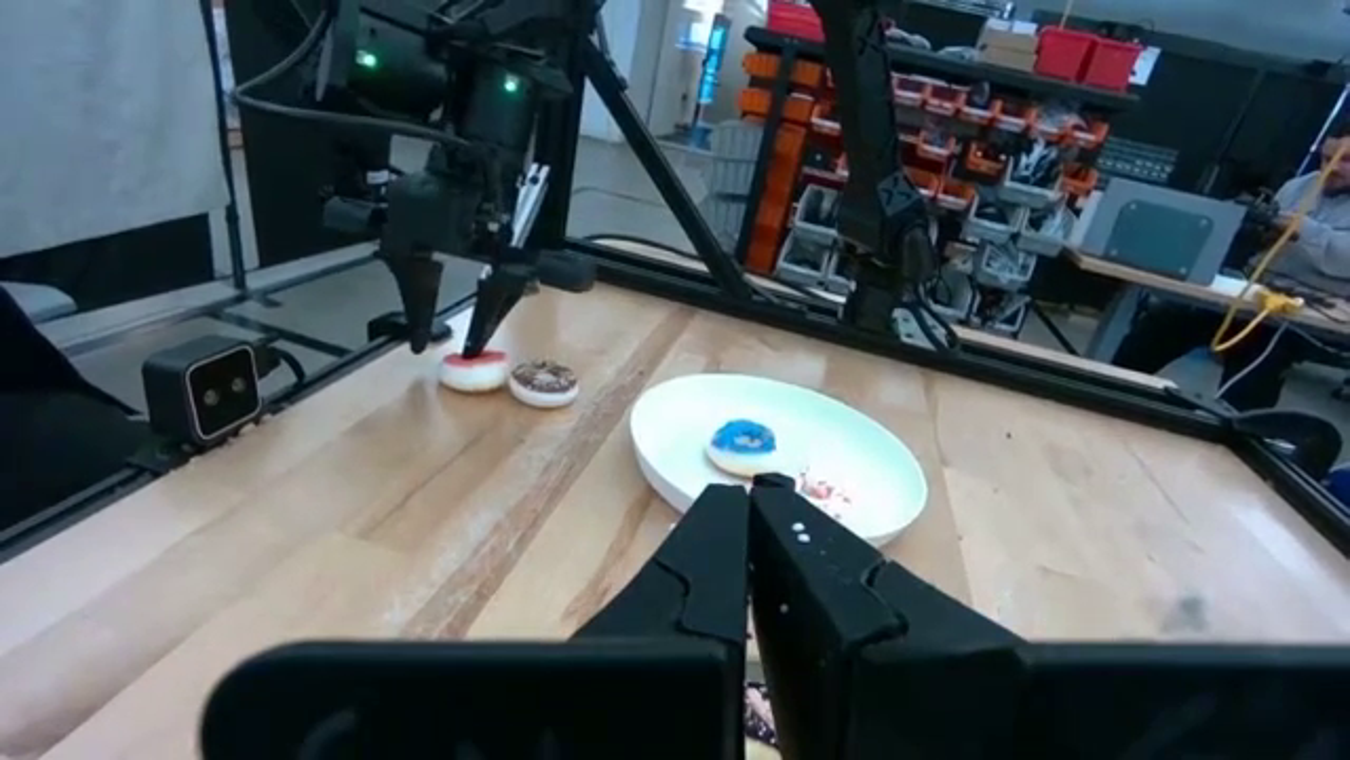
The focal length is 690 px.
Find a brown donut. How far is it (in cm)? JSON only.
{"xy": [551, 378], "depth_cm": 48.9}
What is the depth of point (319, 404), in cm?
42.8
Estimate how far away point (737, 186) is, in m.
2.62
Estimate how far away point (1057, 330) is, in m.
3.05
